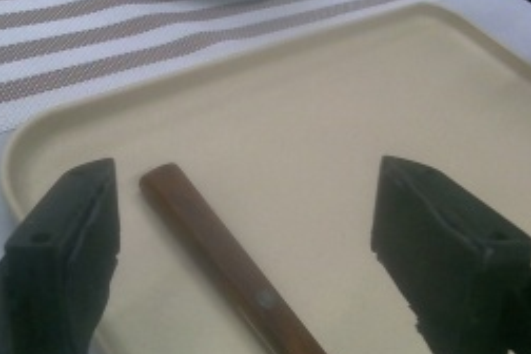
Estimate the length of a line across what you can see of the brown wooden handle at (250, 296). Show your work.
Real size ~ 1.3 cm
Edge pixels: (239, 306), (269, 282)
Size in the image = sqrt((269 - 239)**2 + (306 - 282)**2) = 38 px
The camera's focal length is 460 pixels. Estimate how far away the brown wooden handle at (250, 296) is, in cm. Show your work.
Depth = focal length * real size / size in the image = 460 * 1.3 / 38 = 15.7 cm
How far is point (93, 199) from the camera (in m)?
0.09
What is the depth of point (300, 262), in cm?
17.6
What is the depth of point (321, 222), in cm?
19.3
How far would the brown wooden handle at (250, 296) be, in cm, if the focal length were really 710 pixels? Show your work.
Depth = focal length * real size / size in the image = 710 * 1.3 / 38 = 24.3 cm
